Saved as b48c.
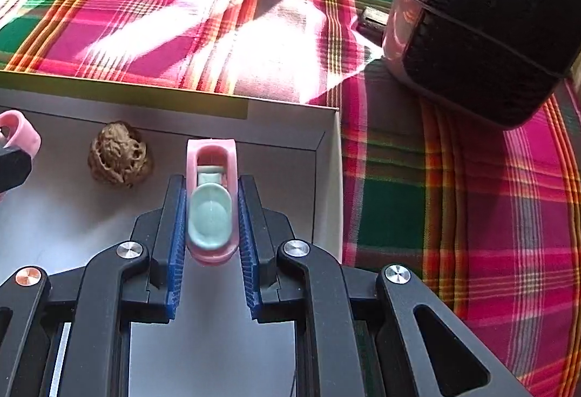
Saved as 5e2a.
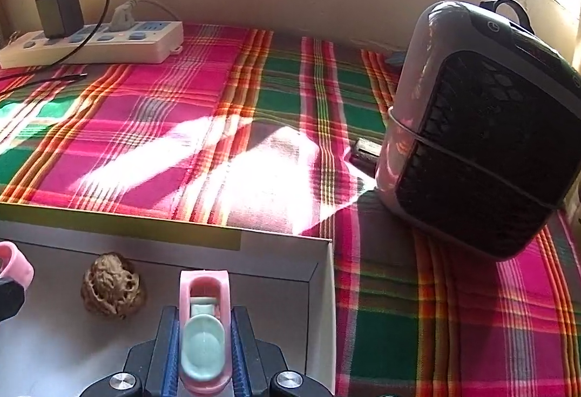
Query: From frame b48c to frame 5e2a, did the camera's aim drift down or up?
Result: up
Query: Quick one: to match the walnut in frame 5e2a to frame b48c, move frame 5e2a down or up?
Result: up
